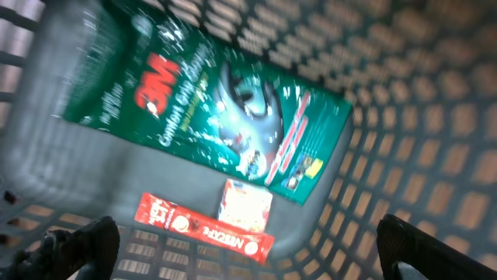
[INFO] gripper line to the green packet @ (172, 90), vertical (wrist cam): 0.002 m up
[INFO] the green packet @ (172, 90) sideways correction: 0.082 m left
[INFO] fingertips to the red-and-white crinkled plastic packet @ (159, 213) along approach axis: 0.149 m
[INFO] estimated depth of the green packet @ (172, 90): 0.267 m
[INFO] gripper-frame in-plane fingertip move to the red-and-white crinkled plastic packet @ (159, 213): 0.102 m left; 0.128 m down
